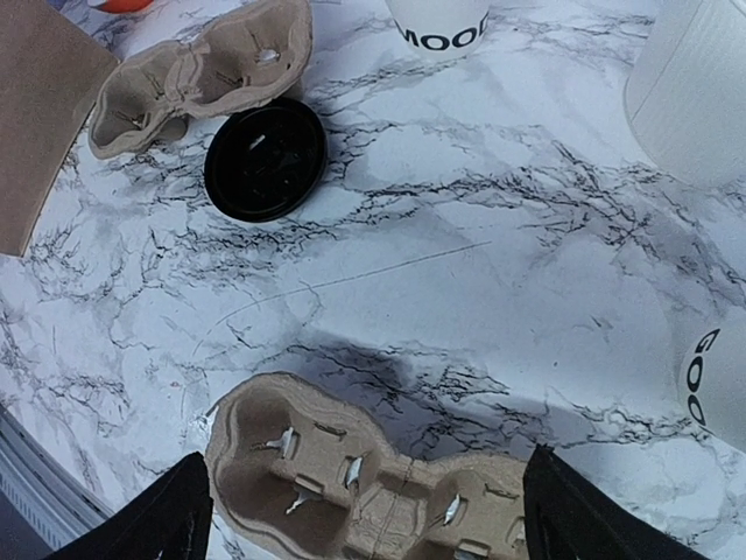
move needed by the fingertips to reach the white cup at (444,29), gripper frame
[1] 0.052 m to the right, 0.133 m up, 0.205 m forward [2] 0.052 m to the left, 0.133 m down, 0.205 m forward [3] 0.052 m to the right, 0.133 m down, 0.205 m forward [4] 0.052 m to the left, 0.133 m up, 0.205 m forward
Answer:
[1]
What lateral and vertical jog brings the TCP onto the line toward the lid at (265,162)?
[1] 0.069 m to the left, 0.042 m up [2] 0.069 m to the right, 0.042 m up [3] 0.069 m to the right, 0.042 m down [4] 0.069 m to the left, 0.042 m down
Answer:
[1]
what's the forward distance to the lid at (265,162) from the fingertips along the gripper's pointing direction
[1] 0.216 m [2] 0.045 m [3] 0.099 m [4] 0.474 m
Answer:
[1]
